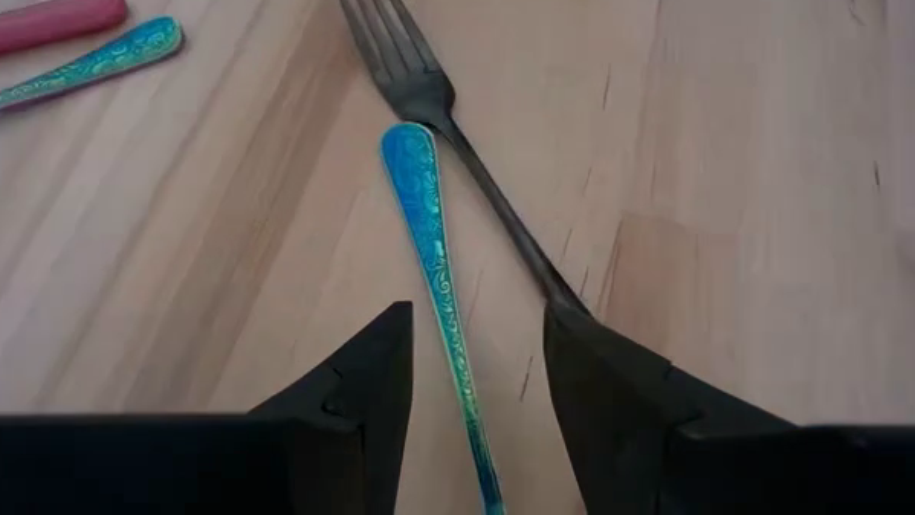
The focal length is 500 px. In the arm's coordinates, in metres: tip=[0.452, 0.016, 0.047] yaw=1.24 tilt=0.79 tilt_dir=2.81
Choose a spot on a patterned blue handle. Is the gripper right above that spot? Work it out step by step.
Patterned blue handle: at (405, 145)
Going straight down, the gripper lands at: (478, 373)
Gap right in the image ≈ -0.024 m
Gap up in the image ≈ 0.079 m
Image right, in the arm's axes = (cos(yaw), sin(yaw)) = (cos(1.24), sin(1.24)) = (0.325, 0.946)
Image up, in the arm's axes = (-sin(yaw), cos(yaw)) = (-0.946, 0.325)
Move = gap right × image right + gap up × image up = -0.024 × (0.325, 0.946) + 0.079 × (-0.946, 0.325) = (-0.083, 0.003) m
Target = tip + move = (0.452, 0.016) + (-0.083, 0.003) = (0.369, 0.019) m
Distance to move = √((-0.083)² + 0.003²) = 0.083 m
Lined up (within 0.02 m)? 0.083 ≥ 0.02, so no
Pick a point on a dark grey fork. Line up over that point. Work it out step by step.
Dark grey fork: at (413, 81)
Going straight down, the gripper lands at: (478, 373)
Gap right in the image ≈ -0.022 m
Gap up in the image ≈ 0.107 m
Image right, in the arm's axes = (cos(yaw), sin(yaw)) = (cos(1.24), sin(1.24)) = (0.325, 0.946)
Image up, in the arm's axes = (-sin(yaw), cos(yaw)) = (-0.946, 0.325)
Move = gap right × image right + gap up × image up = -0.022 × (0.325, 0.946) + 0.107 × (-0.946, 0.325) = (-0.108, 0.014) m
Target = tip + move = (0.452, 0.016) + (-0.108, 0.014) = (0.344, 0.030) m
Distance to move = √((-0.108)² + 0.014²) = 0.109 m
Already lined up (within 0.02 m)? 0.109 ≥ 0.02, so no
